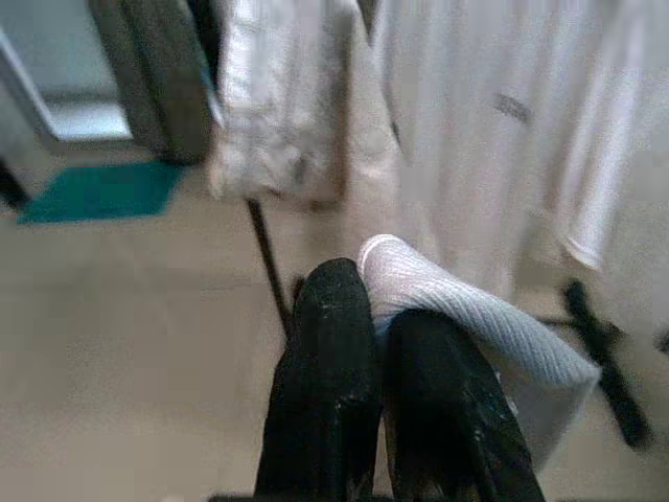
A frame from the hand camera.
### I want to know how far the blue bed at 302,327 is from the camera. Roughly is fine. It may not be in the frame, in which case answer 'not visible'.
not visible

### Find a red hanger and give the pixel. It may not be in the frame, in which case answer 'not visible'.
not visible

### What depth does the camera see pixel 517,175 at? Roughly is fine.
around 49 centimeters

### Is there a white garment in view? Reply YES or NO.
YES

